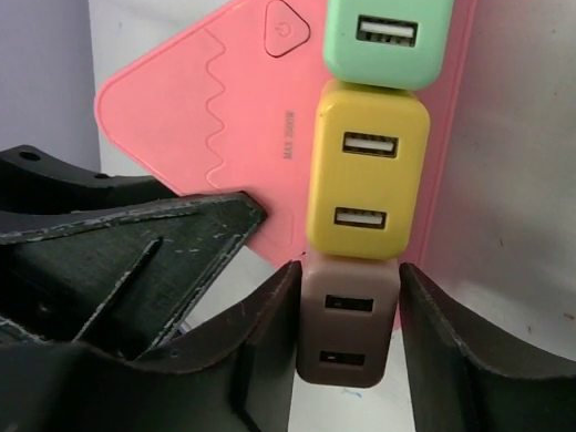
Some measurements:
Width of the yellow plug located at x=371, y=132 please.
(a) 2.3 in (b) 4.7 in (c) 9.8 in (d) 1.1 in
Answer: (d)
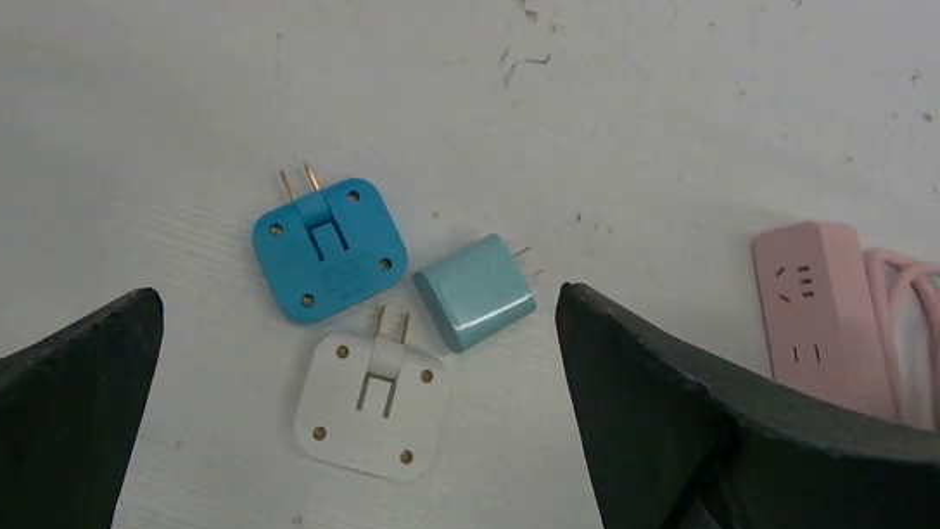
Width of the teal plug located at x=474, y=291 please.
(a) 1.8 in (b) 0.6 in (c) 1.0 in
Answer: (a)
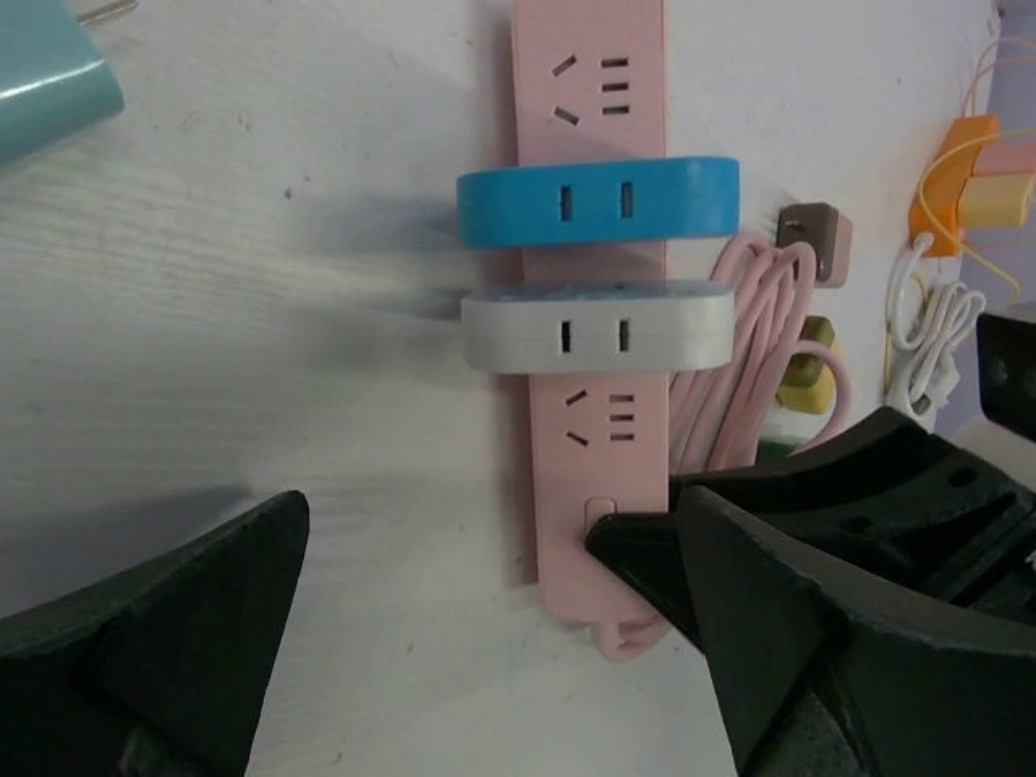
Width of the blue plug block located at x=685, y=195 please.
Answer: 0.6 in.
